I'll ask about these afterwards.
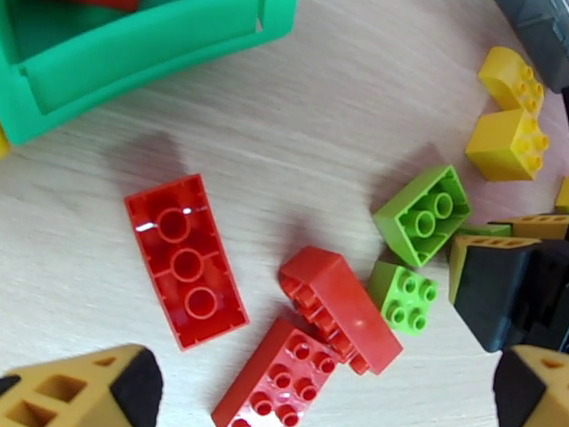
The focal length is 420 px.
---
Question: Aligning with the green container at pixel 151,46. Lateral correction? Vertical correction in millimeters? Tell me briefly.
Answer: That's 61mm to the left and 61mm up.

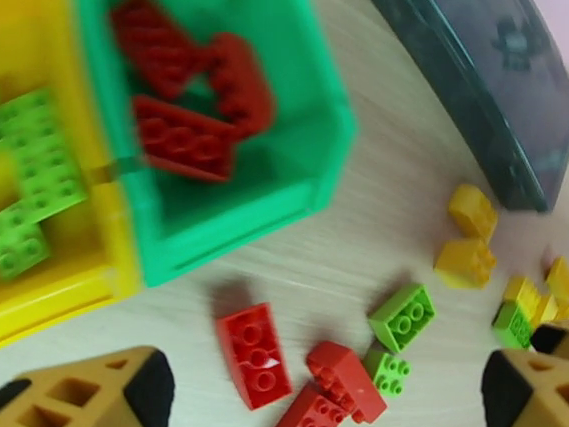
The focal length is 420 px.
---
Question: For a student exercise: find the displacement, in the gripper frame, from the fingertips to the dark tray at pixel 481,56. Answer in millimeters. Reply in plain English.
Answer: 132mm to the right, 16mm up and 277mm forward in the hand's frame.

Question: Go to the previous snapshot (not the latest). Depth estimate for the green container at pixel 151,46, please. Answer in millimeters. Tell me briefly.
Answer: It's about 130mm away.

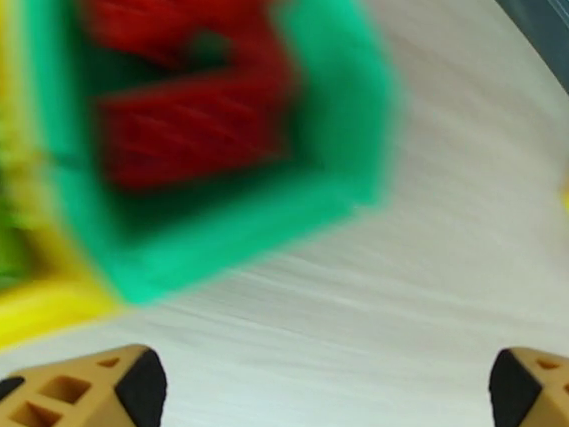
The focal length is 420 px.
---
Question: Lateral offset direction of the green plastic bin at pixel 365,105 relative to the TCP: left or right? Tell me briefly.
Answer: Should be right.

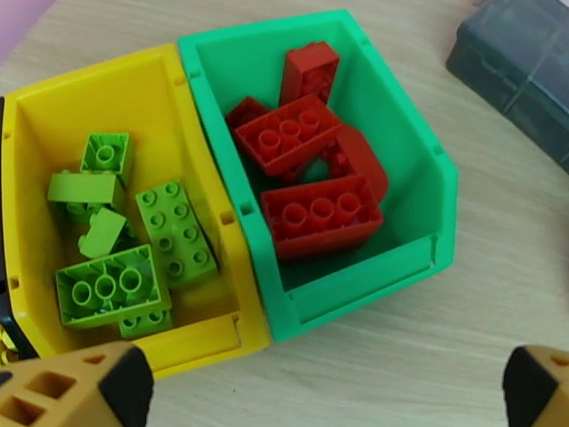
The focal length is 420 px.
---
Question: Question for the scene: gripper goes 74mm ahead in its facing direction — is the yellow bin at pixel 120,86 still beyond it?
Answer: yes

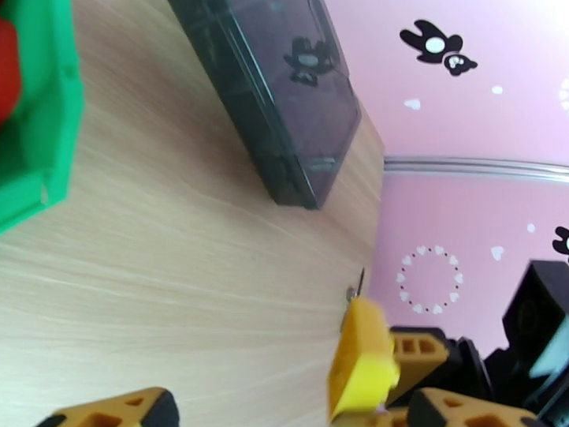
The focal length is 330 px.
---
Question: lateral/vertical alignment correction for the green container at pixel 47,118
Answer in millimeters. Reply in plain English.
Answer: 116mm to the left and 85mm up in the end effector's frame.

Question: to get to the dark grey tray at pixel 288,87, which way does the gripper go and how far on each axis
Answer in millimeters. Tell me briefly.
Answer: 2mm to the left, 84mm up and 253mm forward from the fingertips.

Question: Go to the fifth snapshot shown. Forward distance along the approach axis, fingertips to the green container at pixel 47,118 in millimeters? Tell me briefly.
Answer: 69mm ahead.

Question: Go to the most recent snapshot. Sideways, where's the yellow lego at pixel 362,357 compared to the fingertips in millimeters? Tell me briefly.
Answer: 24mm to the right, approximately.

